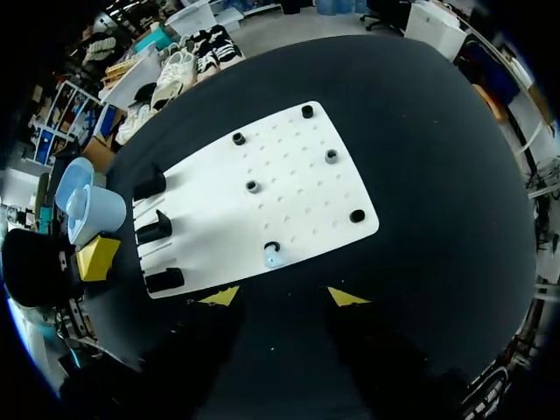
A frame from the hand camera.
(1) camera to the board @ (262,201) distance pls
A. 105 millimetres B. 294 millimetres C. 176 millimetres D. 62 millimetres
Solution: C.
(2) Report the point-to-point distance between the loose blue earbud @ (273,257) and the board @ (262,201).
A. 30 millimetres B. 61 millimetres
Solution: B.
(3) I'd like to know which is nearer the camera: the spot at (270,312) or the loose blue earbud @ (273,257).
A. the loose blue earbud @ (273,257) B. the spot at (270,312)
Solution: A.
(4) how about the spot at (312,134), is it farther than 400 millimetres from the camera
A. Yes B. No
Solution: B.
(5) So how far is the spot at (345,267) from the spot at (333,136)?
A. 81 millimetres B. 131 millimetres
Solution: B.
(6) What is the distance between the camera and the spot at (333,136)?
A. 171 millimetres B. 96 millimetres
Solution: A.
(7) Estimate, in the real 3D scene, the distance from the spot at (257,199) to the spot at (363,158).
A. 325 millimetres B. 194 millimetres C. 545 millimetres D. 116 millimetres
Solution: D.
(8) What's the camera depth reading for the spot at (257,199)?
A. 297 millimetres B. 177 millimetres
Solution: B.
